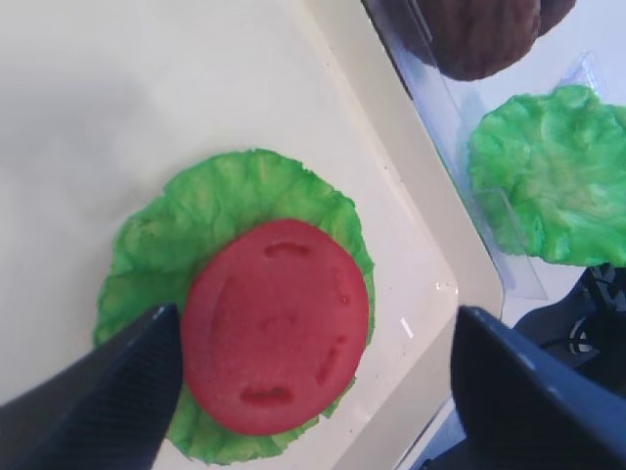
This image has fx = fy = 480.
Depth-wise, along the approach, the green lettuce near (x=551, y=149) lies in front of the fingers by 15.0 centimetres.
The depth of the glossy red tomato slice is 17.4 centimetres.
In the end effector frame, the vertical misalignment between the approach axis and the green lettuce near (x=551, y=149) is 0.7 centimetres up.
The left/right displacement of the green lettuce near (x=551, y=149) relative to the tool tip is 12.8 centimetres right.
